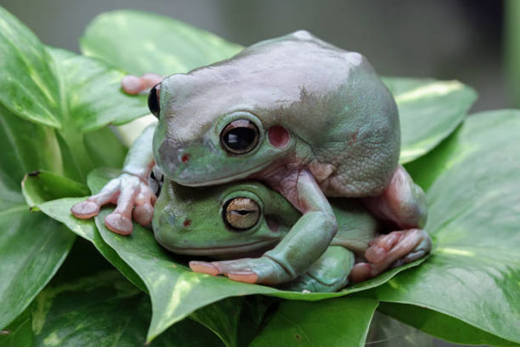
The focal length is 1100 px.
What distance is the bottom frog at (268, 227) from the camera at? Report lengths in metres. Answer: Approx. 0.270 m.
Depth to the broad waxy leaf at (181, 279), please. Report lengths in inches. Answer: Approx. 9.5 in.
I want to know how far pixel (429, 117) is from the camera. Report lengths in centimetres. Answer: Approx. 36.4 cm.
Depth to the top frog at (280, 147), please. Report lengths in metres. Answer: Approx. 0.261 m.
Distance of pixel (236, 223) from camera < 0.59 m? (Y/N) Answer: Y.
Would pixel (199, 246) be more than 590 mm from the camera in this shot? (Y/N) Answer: N.
